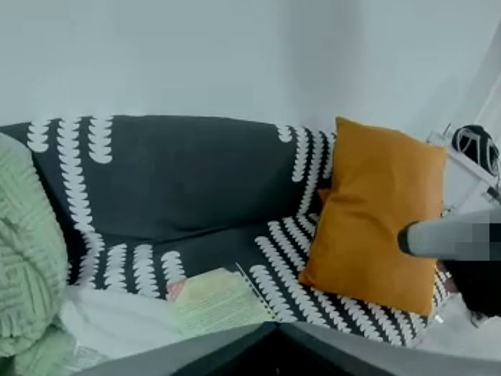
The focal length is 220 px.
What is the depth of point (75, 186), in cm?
35.5
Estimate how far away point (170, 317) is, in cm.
37.9
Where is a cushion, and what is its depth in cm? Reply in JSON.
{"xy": [370, 222], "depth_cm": 52.8}
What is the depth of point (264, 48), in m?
0.456
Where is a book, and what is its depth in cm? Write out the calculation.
Pixel: (212, 300)
Endpoints: (172, 309), (256, 292)
Size in pixels = sqrt((256 - 172)^2 + (309 - 292)^2) = 86 px
Actual size: about 17.0 cm
Distance from the camera = focal length * actual size / size in pixels = 220 * 17.0 / 86 = 43.5 cm
